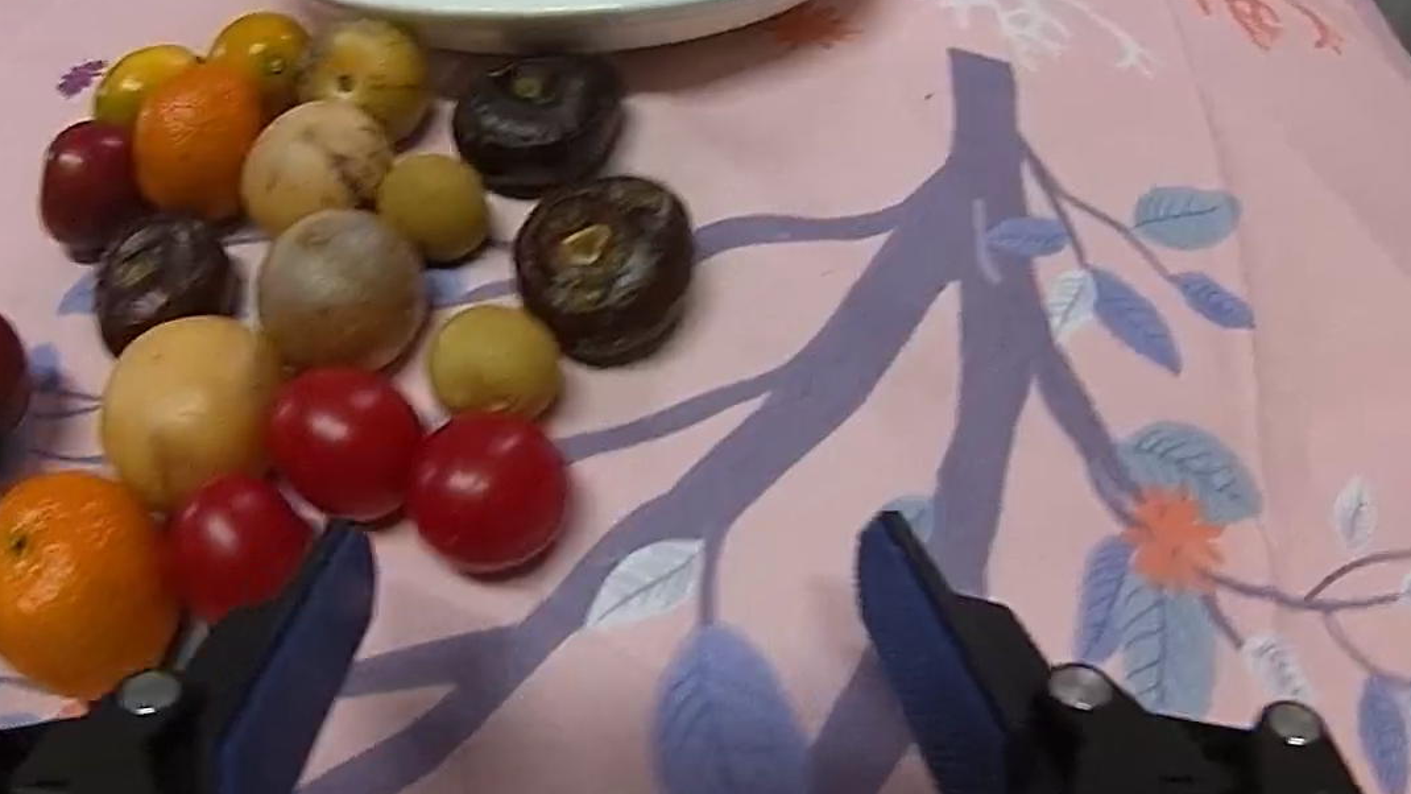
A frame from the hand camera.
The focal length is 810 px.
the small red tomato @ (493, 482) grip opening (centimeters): 3.0
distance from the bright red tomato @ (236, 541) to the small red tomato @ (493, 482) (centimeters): 5.0
